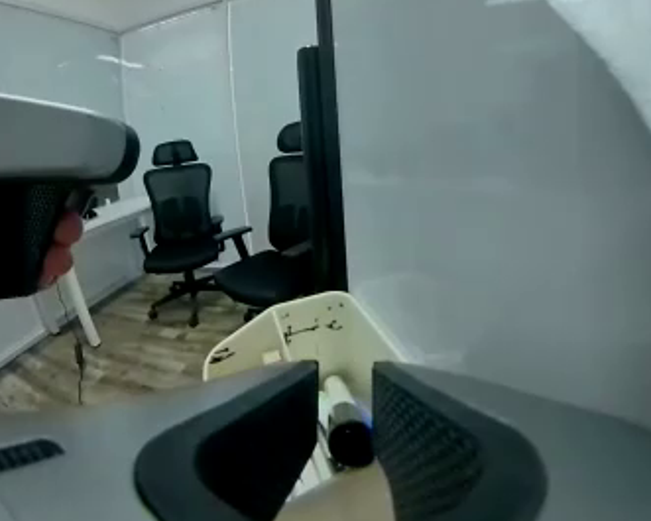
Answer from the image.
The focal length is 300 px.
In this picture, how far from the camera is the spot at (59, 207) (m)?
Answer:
0.11 m
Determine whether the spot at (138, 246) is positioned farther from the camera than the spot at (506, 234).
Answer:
yes
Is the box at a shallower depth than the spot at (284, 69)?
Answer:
yes
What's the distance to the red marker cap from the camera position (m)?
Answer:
not visible
